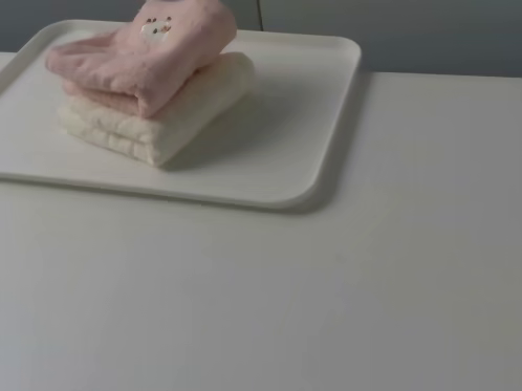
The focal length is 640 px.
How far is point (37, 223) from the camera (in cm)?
50.6
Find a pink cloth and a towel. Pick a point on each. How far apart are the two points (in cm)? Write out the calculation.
Pink cloth: pixel (129, 68), depth: about 50.8 cm
Towel: pixel (150, 140), depth: about 53.6 cm
Offset across the image: about 5.2 cm
Depth offset = 53.6 - 50.8 = 2.8 cm
Distance = sqrt(offset across the image^2 + depth offset^2) = sqrt(5.2^2 + 2.8^2) = 5.9 cm
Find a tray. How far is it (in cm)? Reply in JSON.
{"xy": [259, 156], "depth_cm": 55.1}
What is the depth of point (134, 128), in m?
0.534
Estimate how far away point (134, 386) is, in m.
0.413
